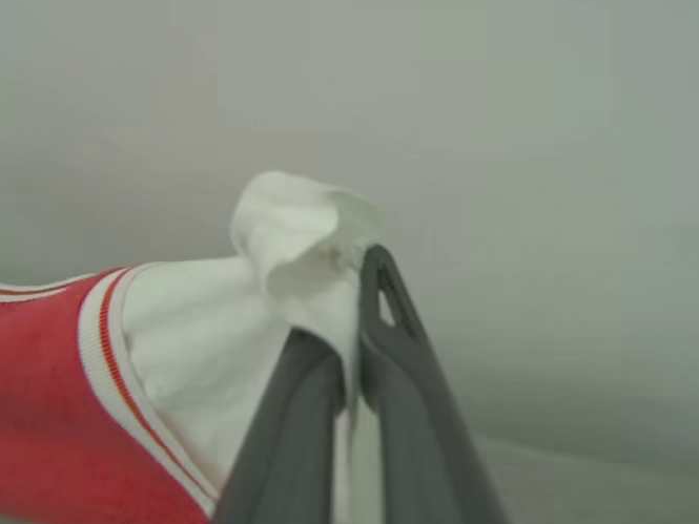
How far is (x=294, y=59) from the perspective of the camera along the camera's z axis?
1.033 ft

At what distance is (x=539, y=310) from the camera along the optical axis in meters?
0.40

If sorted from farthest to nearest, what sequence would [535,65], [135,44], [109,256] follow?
[109,256] → [135,44] → [535,65]

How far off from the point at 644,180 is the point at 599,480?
0.19 m

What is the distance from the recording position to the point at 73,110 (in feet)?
1.20

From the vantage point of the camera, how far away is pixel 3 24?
0.33m

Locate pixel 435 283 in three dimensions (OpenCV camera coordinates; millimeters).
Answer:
(67, 16, 404)

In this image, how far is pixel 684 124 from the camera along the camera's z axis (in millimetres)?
298

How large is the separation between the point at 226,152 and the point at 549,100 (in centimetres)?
21.9

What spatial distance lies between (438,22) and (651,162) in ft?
0.52

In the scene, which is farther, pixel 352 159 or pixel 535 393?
pixel 535 393

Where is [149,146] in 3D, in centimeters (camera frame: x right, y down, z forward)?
(-14.7, -8.5, 37.2)

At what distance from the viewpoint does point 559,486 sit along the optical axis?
0.29m

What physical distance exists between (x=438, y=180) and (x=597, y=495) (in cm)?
21.1

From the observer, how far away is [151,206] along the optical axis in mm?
406

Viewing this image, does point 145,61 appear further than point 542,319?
No

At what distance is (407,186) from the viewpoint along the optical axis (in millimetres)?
356

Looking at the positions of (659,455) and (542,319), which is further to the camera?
(659,455)

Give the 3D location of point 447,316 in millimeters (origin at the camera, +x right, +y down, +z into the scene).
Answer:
(79, 44, 423)

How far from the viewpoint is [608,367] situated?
0.43 meters

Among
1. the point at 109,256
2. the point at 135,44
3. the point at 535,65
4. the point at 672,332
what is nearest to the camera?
the point at 535,65

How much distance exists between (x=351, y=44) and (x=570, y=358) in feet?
1.00

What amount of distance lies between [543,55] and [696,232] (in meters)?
0.16
